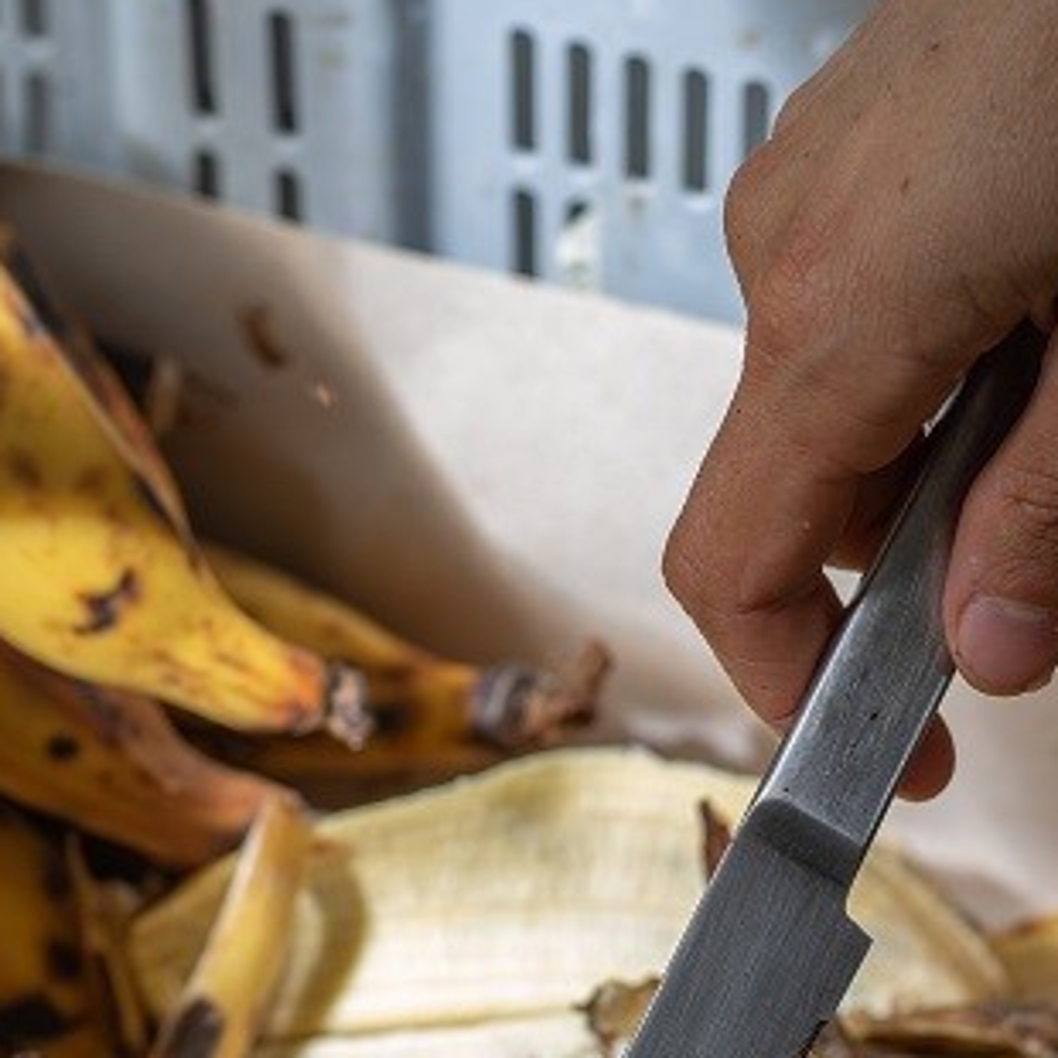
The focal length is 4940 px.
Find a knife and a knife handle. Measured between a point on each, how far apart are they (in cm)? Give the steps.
Knife: pixel (745, 964), depth ≈ 71.6 cm
Knife handle: pixel (892, 633), depth ≈ 72.3 cm
Gap in the image plane ≈ 5.3 cm
Depth gap = 72.3 − 71.6 = 0.7 cm
Distance = √(gap in the image plane² + depth gap²) = √(5.3² + 0.7²) = 5.3 cm
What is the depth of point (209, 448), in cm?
102.2
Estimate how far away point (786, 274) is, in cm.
71.8
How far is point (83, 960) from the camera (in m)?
0.933
